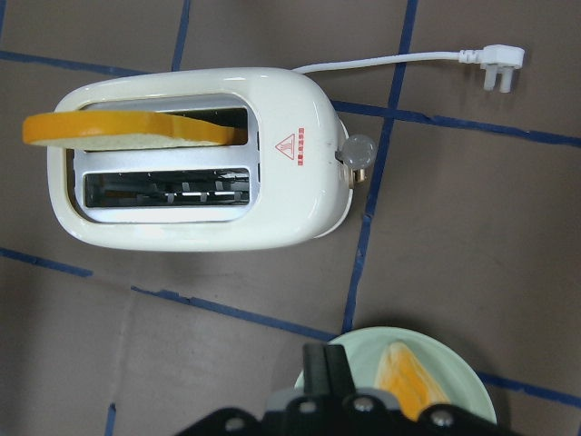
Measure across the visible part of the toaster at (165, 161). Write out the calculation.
Physical size ≈ 22.0 cm
Edges: (47, 168), (339, 153)
Apparent size = √((339 − 47)² + (168 − 153)²) = 292 px
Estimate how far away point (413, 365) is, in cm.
39.9
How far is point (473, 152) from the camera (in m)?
0.41
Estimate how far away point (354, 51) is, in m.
0.43
